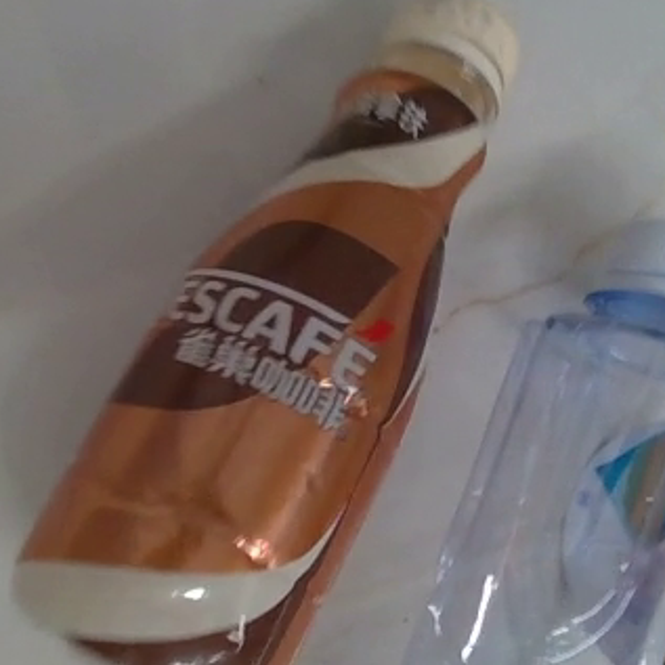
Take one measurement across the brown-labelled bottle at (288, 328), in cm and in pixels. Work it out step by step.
Real size ≈ 5.1 cm
Edge pixels: (186, 276), (416, 393)
Size in the image = sqrt((416 - 186)^2 + (393 - 276)^2) = 258 px
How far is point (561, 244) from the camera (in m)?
0.21
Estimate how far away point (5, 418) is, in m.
0.20
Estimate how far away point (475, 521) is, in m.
0.21
